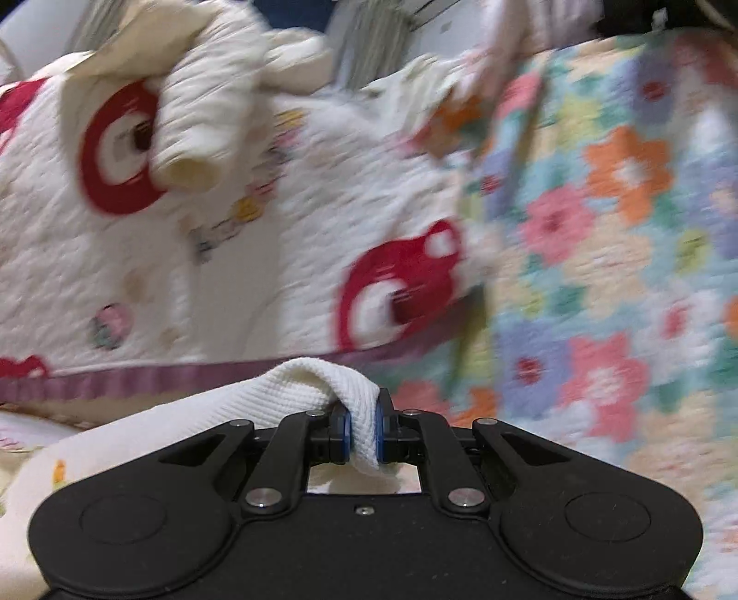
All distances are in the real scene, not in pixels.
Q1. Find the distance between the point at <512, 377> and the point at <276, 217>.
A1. 17 inches

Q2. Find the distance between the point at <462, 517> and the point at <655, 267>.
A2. 19 inches

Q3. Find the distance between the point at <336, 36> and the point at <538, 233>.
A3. 147 inches

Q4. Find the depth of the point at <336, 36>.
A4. 110 inches

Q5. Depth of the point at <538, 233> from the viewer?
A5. 21 inches

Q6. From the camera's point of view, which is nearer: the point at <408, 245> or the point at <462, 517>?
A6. The point at <462, 517>

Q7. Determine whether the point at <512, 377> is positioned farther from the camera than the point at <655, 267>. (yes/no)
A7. Yes

